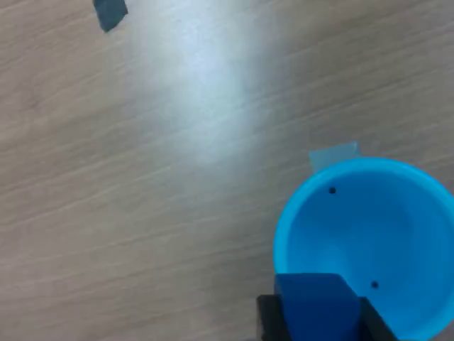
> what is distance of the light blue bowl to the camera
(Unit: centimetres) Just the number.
29.0
